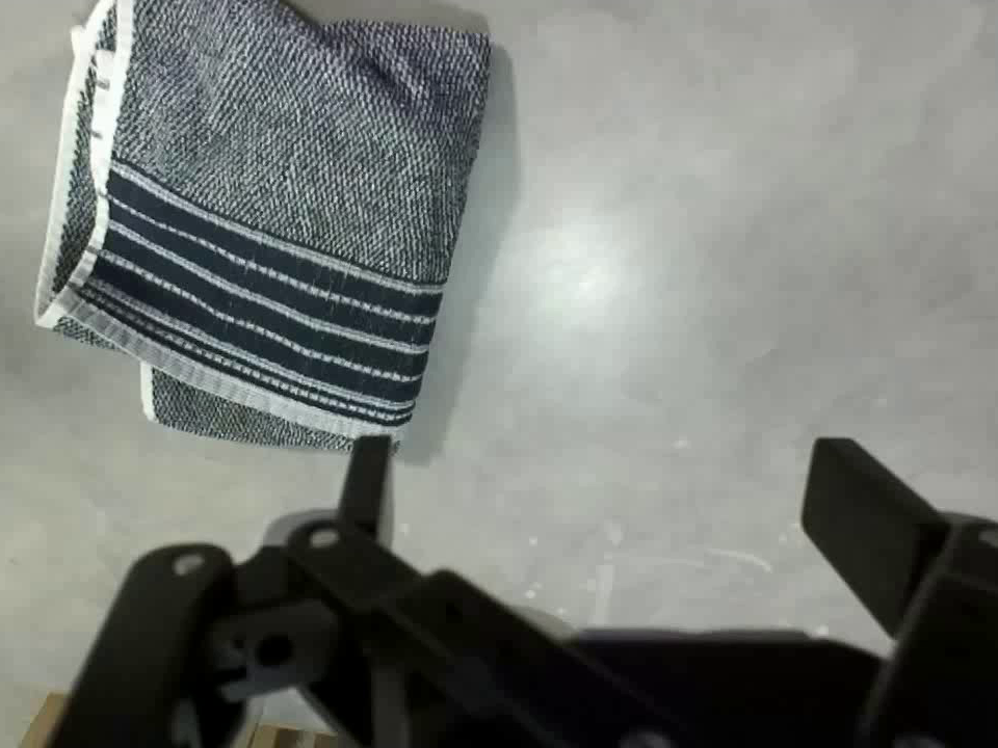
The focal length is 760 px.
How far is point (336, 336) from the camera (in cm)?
44.0
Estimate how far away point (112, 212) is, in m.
0.425
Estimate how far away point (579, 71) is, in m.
0.397
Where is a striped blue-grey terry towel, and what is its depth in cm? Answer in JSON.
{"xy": [270, 133], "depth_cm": 38.7}
